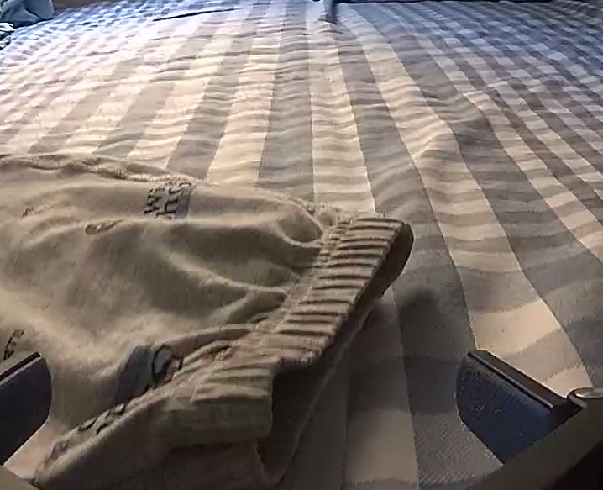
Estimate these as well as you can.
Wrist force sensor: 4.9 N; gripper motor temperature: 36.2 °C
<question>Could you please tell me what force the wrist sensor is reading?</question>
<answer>The wrist force sensor is reading 4.9 N.</answer>
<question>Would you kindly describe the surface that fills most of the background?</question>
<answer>It is a broad, slightly wrinkled fabric surface with a pattern of light and dark stripes and checks, much like a bedspread.</answer>
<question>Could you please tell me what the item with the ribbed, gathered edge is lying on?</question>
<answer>A striped and checked cloth</answer>
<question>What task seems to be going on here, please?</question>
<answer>The gripper seems to be positioned to handle a piece of clothing, perhaps to pick it up or fold it.</answer>
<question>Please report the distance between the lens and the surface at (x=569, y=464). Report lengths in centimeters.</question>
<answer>roughly 7.2 cm</answer>
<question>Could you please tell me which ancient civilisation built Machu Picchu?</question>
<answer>Machu Picchu was built by the Inca civilisation in the fifteenth century.</answer>
